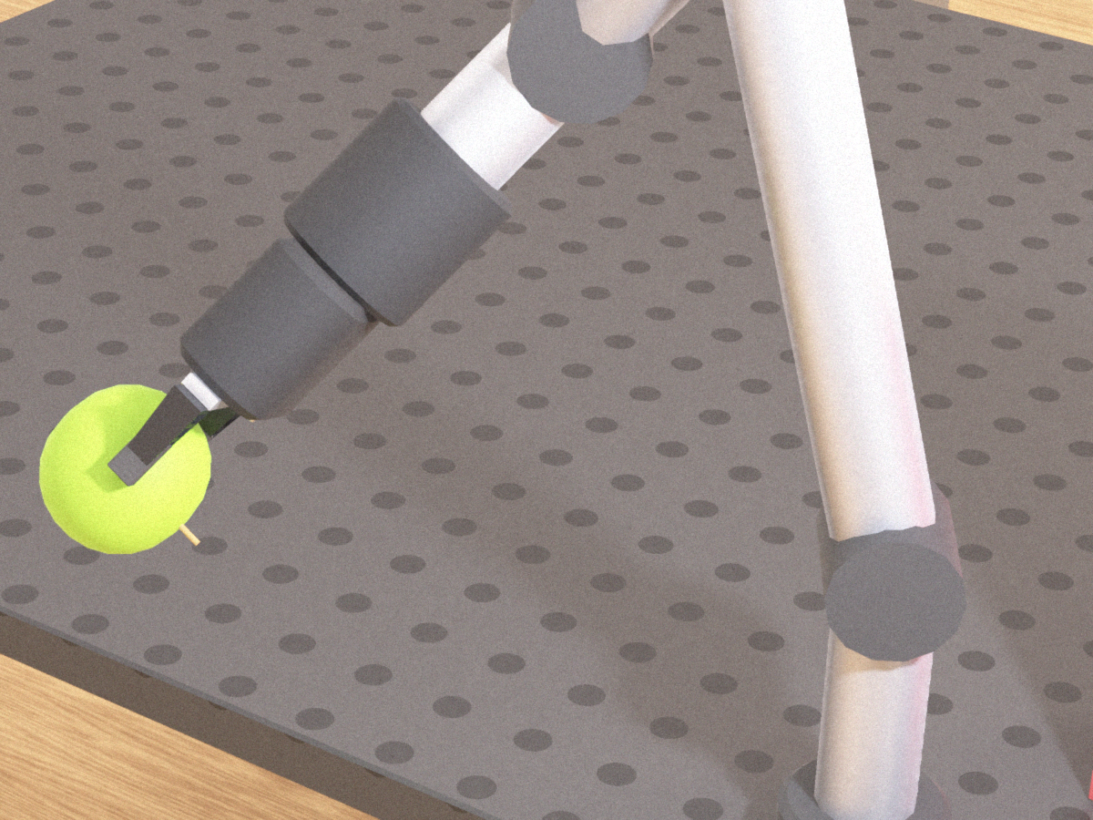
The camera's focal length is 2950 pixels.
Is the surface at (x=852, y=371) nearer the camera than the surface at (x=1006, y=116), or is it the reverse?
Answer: surface at (x=852, y=371)
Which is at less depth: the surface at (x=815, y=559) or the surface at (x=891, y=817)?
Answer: surface at (x=891, y=817)
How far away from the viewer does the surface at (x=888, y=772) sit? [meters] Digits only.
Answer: 1.24
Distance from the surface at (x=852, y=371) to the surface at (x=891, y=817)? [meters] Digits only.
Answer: 0.22
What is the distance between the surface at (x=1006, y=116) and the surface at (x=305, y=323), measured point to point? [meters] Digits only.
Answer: 1.00
